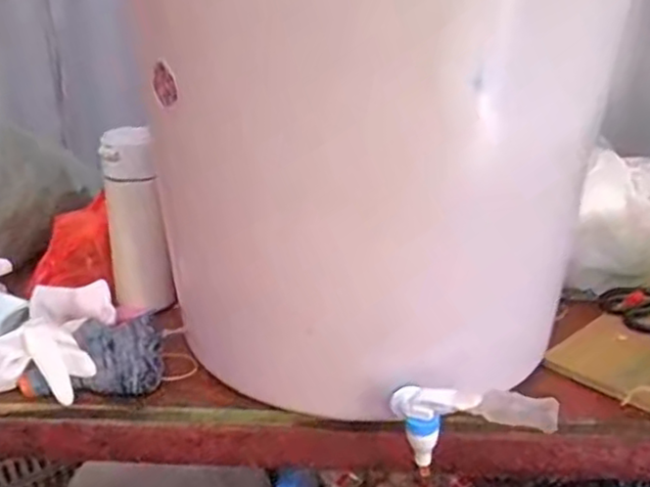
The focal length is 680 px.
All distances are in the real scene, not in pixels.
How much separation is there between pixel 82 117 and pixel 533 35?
858 mm

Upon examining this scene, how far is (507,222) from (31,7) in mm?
862

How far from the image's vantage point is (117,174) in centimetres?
70.5

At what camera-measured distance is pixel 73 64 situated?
1150mm

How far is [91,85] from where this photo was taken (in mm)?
1159

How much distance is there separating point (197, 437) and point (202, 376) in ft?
0.23

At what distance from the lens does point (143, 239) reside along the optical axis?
0.72 m

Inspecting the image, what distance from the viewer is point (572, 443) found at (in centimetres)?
57.2

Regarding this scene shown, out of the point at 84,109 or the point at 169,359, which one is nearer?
the point at 169,359

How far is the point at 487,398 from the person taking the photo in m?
0.46

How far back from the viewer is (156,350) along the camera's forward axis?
0.64 meters

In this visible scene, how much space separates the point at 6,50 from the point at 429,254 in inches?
32.28

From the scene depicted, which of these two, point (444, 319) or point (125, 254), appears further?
point (444, 319)

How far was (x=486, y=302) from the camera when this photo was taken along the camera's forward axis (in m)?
0.85

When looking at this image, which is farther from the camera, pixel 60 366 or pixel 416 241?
pixel 416 241

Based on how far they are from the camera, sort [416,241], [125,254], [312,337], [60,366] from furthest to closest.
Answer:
[312,337]
[416,241]
[125,254]
[60,366]

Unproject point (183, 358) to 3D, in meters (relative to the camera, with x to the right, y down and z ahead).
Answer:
(-0.136, 0.111, 0.652)

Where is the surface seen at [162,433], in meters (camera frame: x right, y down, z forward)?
(-0.140, 0.163, 0.580)

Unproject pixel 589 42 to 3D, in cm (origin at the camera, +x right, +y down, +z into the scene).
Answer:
(21.6, -16.4, 55.3)

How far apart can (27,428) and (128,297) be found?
190 mm

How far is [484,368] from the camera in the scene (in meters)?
0.92

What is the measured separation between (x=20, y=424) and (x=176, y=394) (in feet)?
0.45

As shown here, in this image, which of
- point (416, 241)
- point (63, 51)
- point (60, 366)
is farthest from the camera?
point (63, 51)
